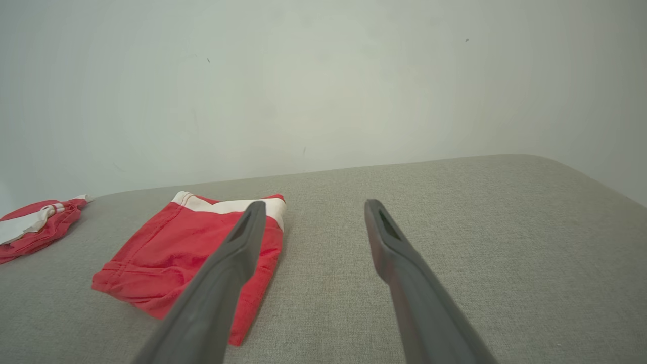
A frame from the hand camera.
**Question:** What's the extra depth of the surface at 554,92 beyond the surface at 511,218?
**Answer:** ~23.9 cm

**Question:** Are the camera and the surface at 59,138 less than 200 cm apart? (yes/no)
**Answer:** yes

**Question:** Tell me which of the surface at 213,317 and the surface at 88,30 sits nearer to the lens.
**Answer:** the surface at 213,317

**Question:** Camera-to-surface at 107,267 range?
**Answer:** ~23.2 cm

